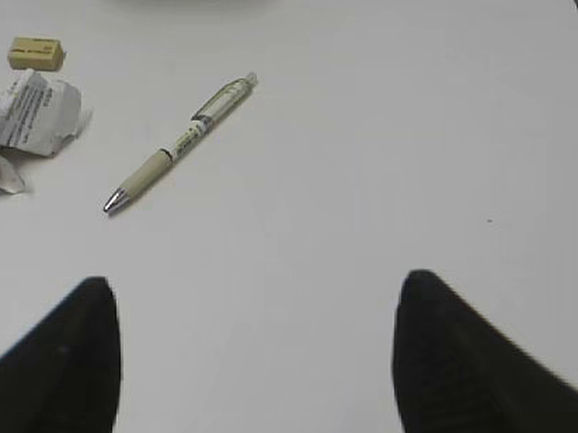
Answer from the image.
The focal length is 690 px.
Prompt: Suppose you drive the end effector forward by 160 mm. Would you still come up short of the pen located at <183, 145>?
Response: yes

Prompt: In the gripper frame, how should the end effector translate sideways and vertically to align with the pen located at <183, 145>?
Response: left by 4.4 cm; down by 8.2 cm

